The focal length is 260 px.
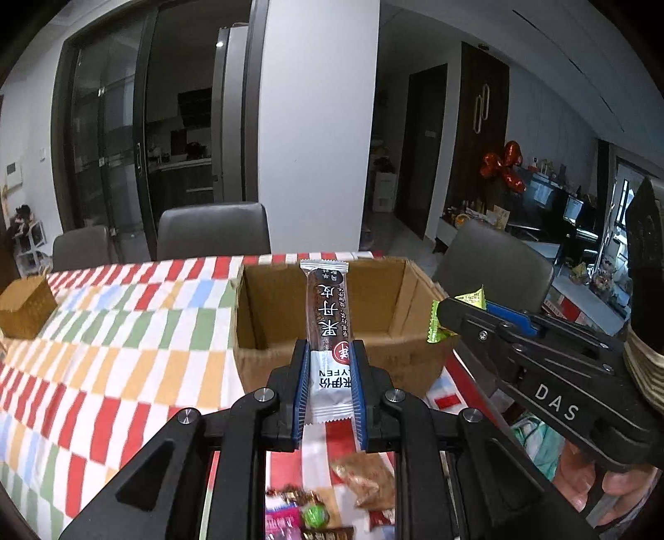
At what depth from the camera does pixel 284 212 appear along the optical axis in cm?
137.4

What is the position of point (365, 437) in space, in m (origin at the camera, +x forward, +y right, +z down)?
(0.069, 0.012, 0.048)

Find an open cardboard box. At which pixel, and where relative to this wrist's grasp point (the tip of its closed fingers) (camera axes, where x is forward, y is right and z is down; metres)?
(257, 308), offset (0.211, -0.098, 0.000)

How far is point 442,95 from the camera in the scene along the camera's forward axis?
6.533 feet

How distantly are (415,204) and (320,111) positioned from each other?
2.21m

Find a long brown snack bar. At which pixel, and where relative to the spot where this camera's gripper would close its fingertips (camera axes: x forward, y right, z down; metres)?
[328,312], offset (0.009, 0.000, -0.019)

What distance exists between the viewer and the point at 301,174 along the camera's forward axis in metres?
1.27

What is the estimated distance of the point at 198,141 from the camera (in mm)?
2826

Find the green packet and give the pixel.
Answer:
[435, 326]

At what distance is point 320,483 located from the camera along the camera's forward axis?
221 mm

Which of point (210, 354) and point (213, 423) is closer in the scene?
point (213, 423)

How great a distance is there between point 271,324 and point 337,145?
3.821 ft

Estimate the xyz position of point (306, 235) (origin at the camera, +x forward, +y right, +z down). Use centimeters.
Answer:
(147.6, -13.4, -27.4)

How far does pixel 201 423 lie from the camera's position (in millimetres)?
66

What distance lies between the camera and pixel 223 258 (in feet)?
2.10

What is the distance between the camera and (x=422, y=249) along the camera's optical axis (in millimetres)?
2602

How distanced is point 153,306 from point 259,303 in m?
0.30

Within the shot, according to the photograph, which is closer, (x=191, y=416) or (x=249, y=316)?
(x=191, y=416)

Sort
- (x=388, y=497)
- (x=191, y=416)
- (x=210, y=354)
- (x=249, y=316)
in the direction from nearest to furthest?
(x=191, y=416) < (x=388, y=497) < (x=249, y=316) < (x=210, y=354)

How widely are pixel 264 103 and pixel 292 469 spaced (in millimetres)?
1389
